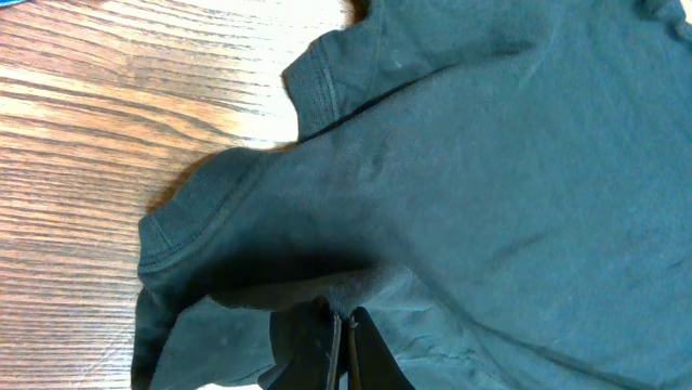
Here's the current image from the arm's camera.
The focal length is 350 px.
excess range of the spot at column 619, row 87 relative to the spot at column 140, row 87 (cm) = 6.8
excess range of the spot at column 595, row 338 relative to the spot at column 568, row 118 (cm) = 3.8
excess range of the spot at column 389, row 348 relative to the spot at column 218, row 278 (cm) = 3.3
